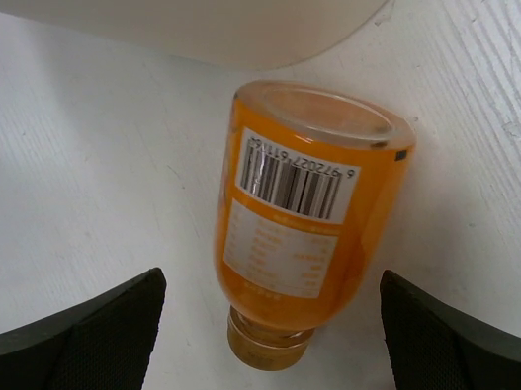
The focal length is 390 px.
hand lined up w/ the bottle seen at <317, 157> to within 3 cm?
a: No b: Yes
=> a
